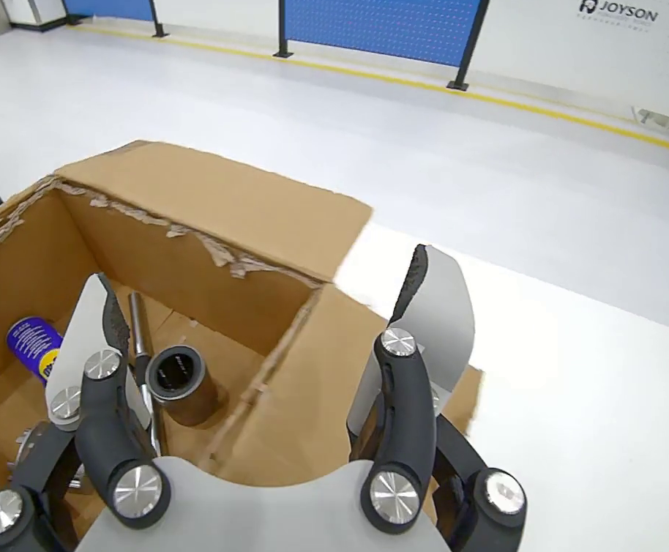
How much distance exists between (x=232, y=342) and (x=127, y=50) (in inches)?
140.18

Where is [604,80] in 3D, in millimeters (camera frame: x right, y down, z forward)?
(1692, -1216, 2283)

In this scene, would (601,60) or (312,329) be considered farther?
(601,60)

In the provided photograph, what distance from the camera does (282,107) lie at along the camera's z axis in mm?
2198

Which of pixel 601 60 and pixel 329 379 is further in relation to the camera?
pixel 601 60

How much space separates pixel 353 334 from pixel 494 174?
1.896 m

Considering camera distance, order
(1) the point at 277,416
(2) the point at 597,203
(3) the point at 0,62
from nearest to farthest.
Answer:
1. (1) the point at 277,416
2. (2) the point at 597,203
3. (3) the point at 0,62

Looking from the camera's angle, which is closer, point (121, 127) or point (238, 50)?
point (121, 127)

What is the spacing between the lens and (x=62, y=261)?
13.27 inches

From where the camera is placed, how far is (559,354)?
43.0 centimetres

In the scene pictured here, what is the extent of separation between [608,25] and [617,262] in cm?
157.4

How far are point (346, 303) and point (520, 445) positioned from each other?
24.4 centimetres

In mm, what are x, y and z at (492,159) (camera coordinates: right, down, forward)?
(825, -607, 1967)

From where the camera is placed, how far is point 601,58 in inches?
87.17

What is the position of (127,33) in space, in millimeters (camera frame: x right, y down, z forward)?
(-2006, -2354, 3019)

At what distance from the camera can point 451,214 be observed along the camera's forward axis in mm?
1650

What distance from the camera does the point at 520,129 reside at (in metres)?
2.207

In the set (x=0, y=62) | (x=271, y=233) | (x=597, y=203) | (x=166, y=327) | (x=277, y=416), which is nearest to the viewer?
(x=277, y=416)

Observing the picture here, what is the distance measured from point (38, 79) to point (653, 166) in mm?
4161

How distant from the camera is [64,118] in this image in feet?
6.394

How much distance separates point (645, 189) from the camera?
6.313 ft

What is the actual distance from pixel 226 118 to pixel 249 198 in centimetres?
206.8

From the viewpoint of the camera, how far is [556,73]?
235.2cm
